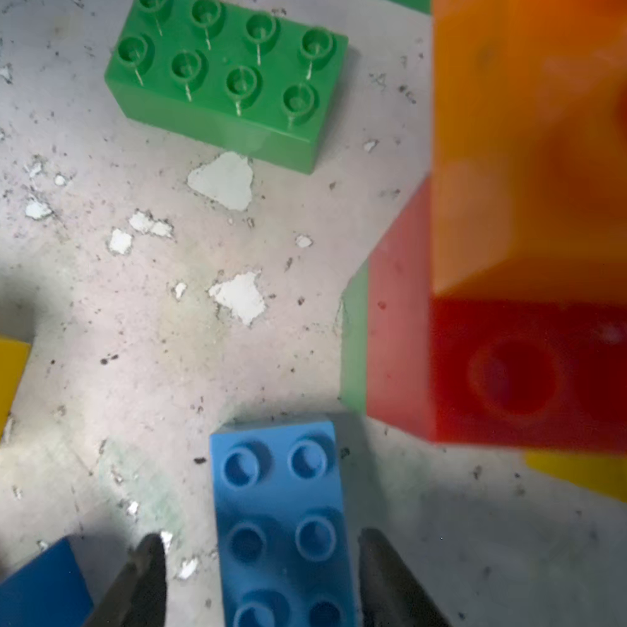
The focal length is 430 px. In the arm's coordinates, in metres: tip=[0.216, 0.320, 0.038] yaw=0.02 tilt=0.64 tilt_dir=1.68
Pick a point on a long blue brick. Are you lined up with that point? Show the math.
Long blue brick: at (286, 537)
Where the gripper would land if lowered straight down: (255, 544)
Offset right in the image ~ 0.007 m
Offset up in the image ~ 0.001 m
Image right, in the arm's axes = (cos(yaw), sin(yaw)) = (cos(0.02), sin(0.02)) = (1.000, 0.020)
Image up, in the arm's axes = (-sin(yaw), cos(yaw)) = (-0.020, 1.000)
Move = offset right * image right + offset up * image up = 0.007 * (1.000, 0.020) + 0.001 * (-0.020, 1.000) = (0.007, 0.001) m
New position = tip + move = (0.216, 0.320) + (0.007, 0.001) = (0.223, 0.321) m
Length of the move = sqrt(0.007**2 + 0.001**2) = 0.007 m
Lined up (within 0.02 m)? 0.007 < 0.02, so yes
